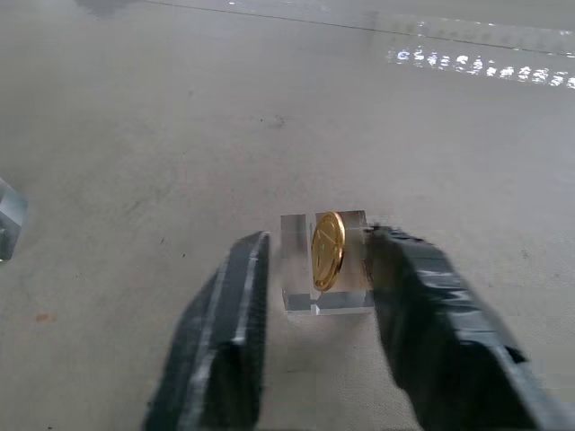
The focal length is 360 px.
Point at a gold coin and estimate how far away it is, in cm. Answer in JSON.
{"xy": [328, 241], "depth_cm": 9.9}
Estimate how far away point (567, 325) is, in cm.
10.5
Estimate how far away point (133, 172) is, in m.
0.16
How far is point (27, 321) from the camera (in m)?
0.12
